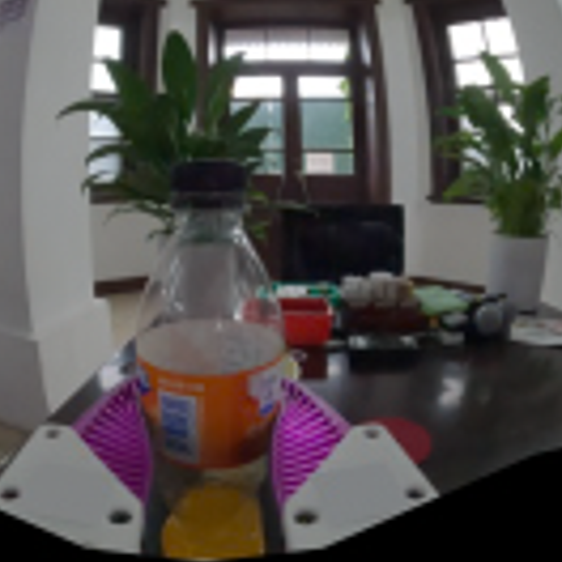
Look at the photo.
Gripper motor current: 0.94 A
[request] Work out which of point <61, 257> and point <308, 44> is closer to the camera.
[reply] Point <61, 257>.
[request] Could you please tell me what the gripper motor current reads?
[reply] 0.94 A
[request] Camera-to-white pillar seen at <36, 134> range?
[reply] 1.01 m.
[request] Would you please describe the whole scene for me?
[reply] A gripper with purple ribbed fingers is holding a clear bottle with a dark cap and an orange label over a dark, shiny table. Further back on the table are a red container and an assortment of other items, with a dark screen behind them. Leafy green plants stand on either side, and there are dark-framed windows in the background.
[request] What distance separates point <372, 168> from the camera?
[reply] 3.38 m.
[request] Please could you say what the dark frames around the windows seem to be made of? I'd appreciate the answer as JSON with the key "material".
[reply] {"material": "wood"}
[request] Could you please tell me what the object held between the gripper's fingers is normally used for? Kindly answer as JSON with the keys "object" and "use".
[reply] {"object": "bottle", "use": "holding drinks"}
